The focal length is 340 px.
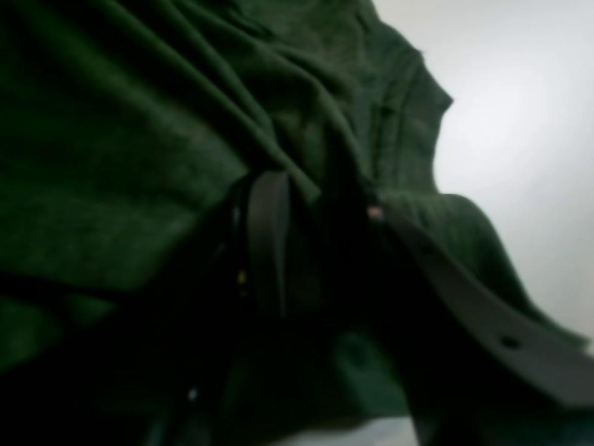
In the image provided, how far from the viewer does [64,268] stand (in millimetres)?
103

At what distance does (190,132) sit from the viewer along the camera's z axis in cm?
11.4

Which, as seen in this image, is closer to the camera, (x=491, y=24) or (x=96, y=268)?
(x=96, y=268)

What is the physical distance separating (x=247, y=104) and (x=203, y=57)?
0.021 meters

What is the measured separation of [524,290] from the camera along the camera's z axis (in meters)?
0.117

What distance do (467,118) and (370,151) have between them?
5.4 centimetres

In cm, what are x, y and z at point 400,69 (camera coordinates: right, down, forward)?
(4.0, -5.8, 12.8)

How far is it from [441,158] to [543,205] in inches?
1.97

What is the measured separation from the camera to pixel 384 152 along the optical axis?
0.400 ft

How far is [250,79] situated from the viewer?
0.121 meters

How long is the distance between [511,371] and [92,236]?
0.364ft

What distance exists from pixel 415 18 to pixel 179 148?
11.6 centimetres

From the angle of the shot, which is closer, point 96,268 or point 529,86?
point 96,268

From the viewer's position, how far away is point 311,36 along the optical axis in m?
0.126

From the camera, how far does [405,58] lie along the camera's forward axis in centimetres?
12.9

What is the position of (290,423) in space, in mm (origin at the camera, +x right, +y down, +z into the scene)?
(-2, 63, 109)

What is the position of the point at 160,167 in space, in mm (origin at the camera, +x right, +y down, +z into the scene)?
(-43, -17, 111)

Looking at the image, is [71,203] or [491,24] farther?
[491,24]

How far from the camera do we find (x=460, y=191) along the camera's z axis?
138 mm

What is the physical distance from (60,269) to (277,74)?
9.1 centimetres

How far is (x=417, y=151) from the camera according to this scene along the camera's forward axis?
12.6cm
